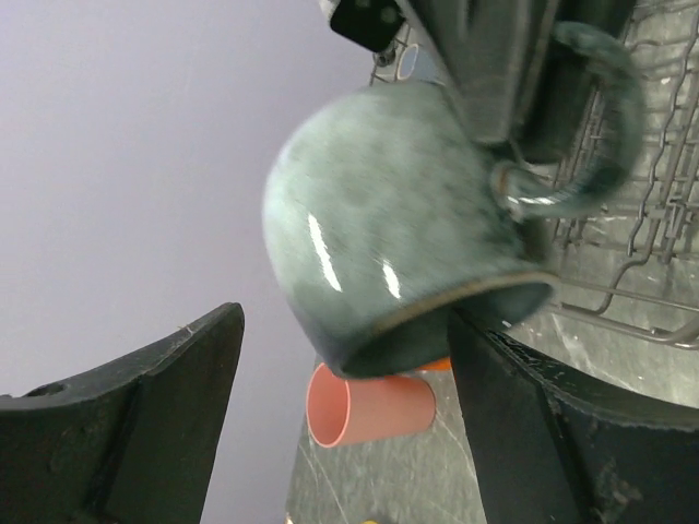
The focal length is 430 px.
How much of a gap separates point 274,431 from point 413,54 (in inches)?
23.84

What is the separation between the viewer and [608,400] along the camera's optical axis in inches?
3.02

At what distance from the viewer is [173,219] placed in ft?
2.00

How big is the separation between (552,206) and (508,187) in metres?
0.01

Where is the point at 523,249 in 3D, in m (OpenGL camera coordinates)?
(0.049, 0.004, -0.120)

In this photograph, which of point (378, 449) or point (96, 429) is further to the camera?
point (378, 449)

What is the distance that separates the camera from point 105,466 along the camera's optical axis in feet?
0.22

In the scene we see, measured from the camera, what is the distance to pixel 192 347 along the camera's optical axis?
0.341 ft

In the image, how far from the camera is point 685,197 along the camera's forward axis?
317 millimetres

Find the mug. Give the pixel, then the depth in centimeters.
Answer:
[393, 218], 12.1 centimeters

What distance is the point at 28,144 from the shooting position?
0.52 meters

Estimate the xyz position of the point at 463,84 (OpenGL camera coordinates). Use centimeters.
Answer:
(3.2, 5.0, -11.9)

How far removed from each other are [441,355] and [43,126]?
57.8 centimetres

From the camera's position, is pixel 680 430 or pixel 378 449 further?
pixel 378 449

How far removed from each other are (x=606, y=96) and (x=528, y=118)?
26mm

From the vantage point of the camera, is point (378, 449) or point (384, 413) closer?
point (384, 413)

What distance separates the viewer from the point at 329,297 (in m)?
0.13

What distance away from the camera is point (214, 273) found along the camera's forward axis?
2.118ft

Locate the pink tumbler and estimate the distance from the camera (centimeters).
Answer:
[371,405], 42.9 centimeters
